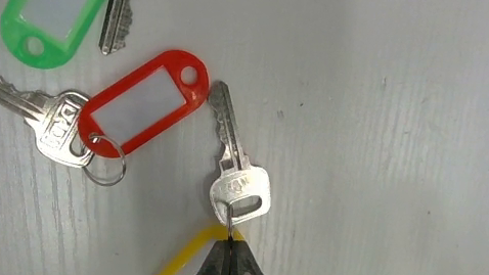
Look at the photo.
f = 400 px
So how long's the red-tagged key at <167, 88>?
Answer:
About 4.9 centimetres.
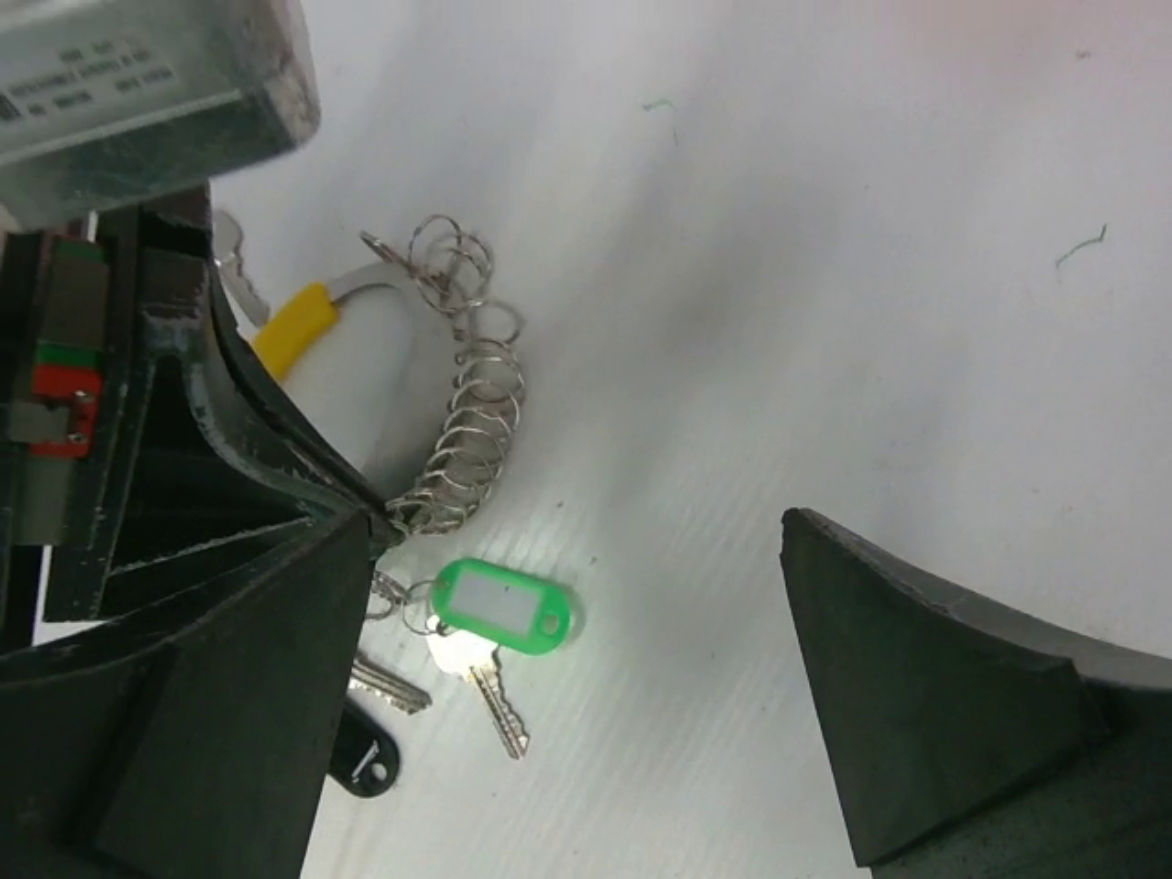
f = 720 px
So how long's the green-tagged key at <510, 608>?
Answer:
About 4.7 centimetres.
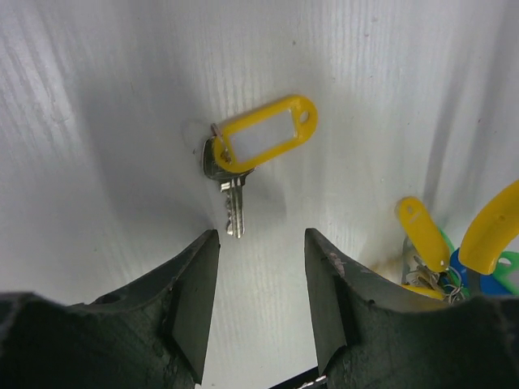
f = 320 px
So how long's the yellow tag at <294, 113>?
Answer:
About 4.9 centimetres.
